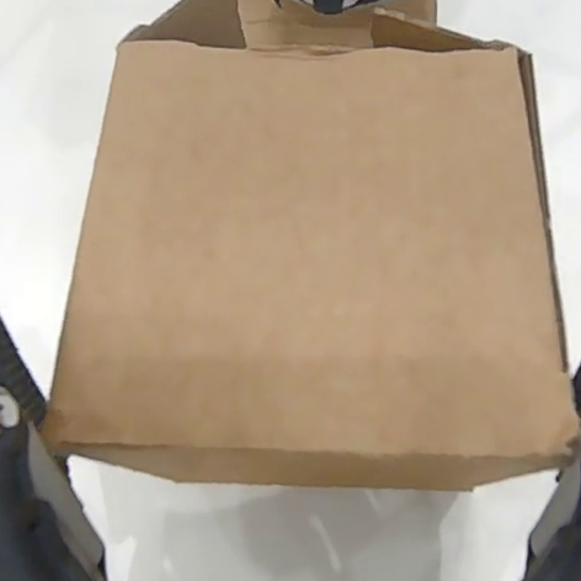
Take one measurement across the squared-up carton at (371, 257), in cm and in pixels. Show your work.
Physical size ≈ 8.2 cm
Edges: (87, 205), (556, 292)
Apparent size = √((556 − 87)² + (292 − 205)²) = 477 px
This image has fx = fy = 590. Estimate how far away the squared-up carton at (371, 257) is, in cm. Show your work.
Depth = focal length × physical size / apparent size = 590 × 8.2 / 477 = 10.1 cm
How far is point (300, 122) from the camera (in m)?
0.109
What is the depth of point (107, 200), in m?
0.104
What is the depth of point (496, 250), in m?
0.101
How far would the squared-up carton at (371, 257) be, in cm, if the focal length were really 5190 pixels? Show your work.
Depth = focal length × physical size / apparent size = 5190 × 8.2 / 477 = 89.2 cm
